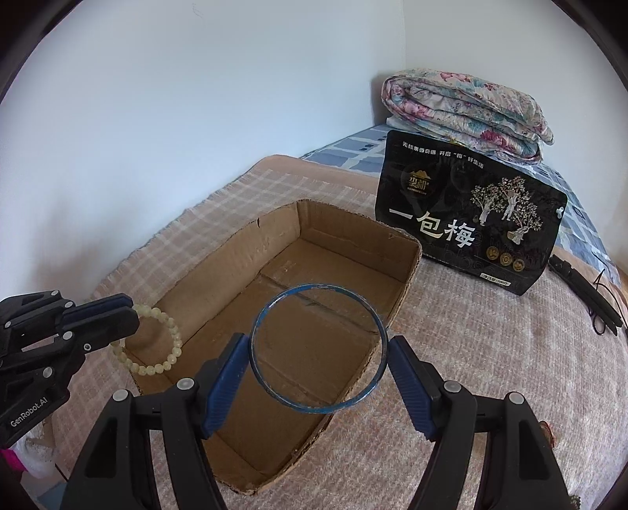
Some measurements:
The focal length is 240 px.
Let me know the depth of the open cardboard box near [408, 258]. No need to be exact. That's 240 millimeters.
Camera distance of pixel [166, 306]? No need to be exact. 197 millimeters or so.
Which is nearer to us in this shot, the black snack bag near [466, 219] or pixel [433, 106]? The black snack bag near [466, 219] sits closer.
